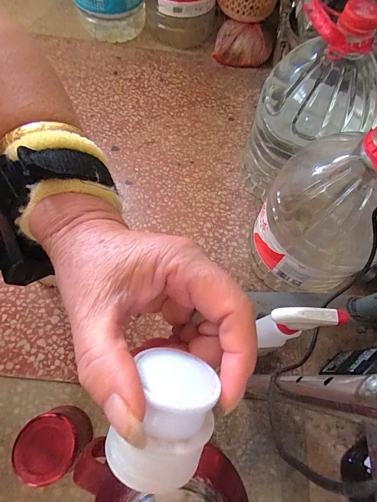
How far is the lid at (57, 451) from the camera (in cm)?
48.2
